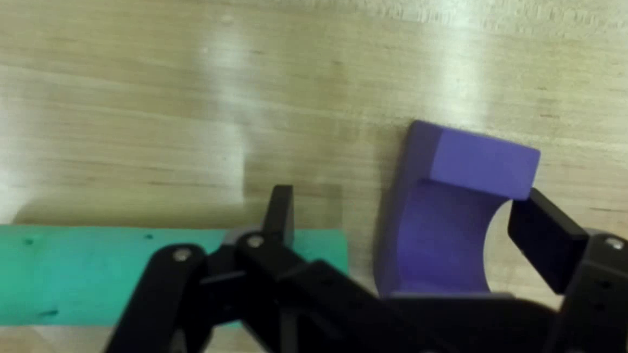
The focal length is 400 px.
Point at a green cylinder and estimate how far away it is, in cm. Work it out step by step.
Position in the image: (118, 277)
Edge pixels: (104, 227), (104, 325)
Size in the image = 325 − 227 = 98 px
Actual size ≈ 3.7 cm
Distance = focal length × actual size ÷ size in the image = 400 × 3.7 ÷ 98 = 15.1 cm
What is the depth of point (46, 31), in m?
0.163
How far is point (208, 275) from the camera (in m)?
0.107
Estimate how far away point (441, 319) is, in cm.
8.7
